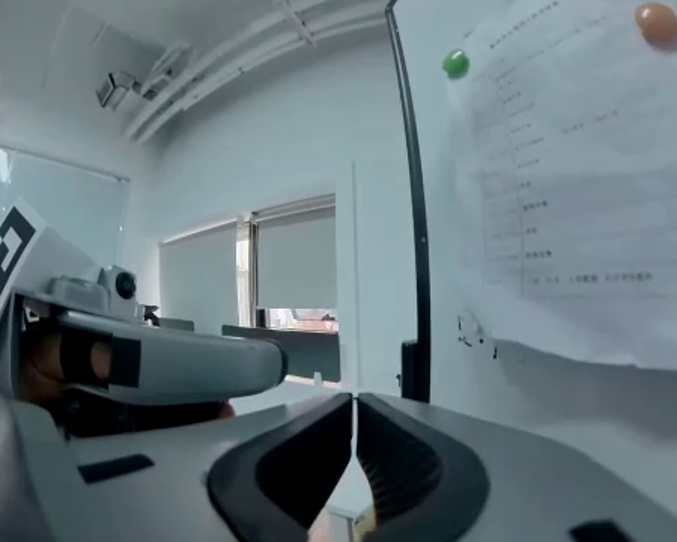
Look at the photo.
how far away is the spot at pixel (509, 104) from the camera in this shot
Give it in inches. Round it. 5 in
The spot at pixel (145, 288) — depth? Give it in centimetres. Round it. 197 cm
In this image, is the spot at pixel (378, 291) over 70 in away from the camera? no
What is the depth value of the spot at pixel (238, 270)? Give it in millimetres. 1597 mm
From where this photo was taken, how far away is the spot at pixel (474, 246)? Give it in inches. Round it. 6 in
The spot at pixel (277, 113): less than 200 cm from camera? yes
